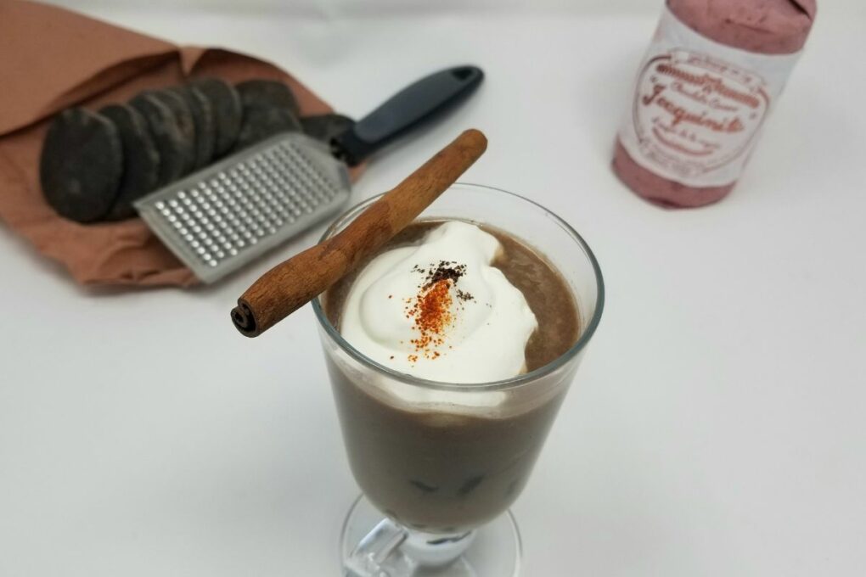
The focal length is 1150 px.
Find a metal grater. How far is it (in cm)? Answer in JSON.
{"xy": [246, 204], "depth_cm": 51.6}
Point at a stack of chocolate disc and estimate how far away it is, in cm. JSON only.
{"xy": [161, 140], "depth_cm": 52.6}
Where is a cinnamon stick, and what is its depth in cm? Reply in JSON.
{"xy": [352, 239], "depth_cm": 34.7}
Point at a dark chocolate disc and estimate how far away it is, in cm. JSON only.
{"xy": [81, 165], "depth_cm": 51.0}
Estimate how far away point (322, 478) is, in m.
0.45
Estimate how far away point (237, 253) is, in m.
0.50
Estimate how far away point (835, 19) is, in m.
0.66
